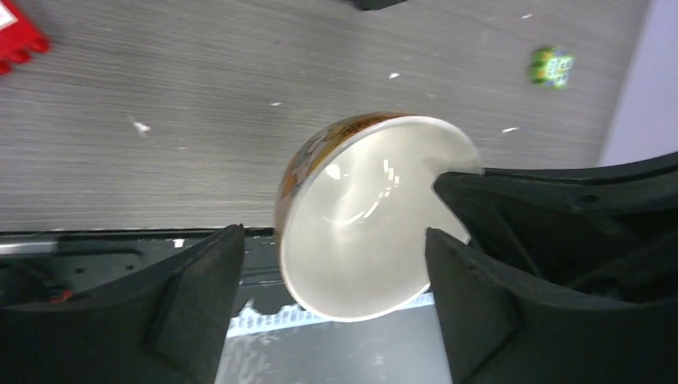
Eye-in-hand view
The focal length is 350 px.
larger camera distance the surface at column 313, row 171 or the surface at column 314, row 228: the surface at column 314, row 228
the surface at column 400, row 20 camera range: 401 mm
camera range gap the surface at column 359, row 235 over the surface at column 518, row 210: 59 mm
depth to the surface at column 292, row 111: 374 mm
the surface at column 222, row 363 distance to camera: 414 mm
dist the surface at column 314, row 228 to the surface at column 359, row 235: 34 mm
